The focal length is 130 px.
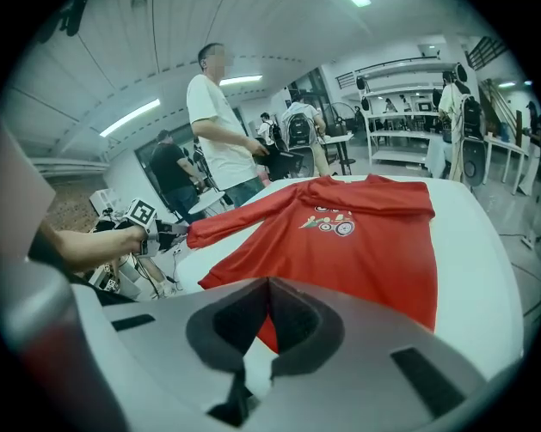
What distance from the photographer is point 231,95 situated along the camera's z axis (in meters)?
3.029

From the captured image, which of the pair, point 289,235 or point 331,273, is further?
point 289,235

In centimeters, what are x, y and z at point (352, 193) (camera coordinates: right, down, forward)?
(22.0, -6.0, 31.4)

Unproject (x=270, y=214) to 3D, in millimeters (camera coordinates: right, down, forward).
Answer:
(0, -5, 388)

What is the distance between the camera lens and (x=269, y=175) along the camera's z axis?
2.257 m

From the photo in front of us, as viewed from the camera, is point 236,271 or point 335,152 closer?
point 236,271

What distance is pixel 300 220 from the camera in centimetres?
32.3

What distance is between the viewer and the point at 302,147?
1394mm

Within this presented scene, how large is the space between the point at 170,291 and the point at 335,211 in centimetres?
198.9

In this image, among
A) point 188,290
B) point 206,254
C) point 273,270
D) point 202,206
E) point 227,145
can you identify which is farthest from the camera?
point 202,206

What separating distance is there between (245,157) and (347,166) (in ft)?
6.953

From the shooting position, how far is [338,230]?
24.9 centimetres

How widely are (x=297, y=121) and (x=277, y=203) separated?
1404mm

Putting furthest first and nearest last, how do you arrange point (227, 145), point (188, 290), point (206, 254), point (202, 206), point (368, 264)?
point (202, 206) > point (227, 145) > point (206, 254) > point (188, 290) > point (368, 264)

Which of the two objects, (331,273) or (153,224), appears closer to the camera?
(331,273)

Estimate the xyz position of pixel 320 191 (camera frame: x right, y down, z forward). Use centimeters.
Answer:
(14.2, -6.8, 35.2)

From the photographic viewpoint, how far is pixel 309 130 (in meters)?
1.290

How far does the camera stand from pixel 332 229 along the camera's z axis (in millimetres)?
259

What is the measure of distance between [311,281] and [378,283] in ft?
0.311

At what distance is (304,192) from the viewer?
15.02 inches

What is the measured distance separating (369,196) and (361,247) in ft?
0.544

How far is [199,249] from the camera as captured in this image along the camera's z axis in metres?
0.382

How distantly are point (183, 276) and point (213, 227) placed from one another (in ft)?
0.570
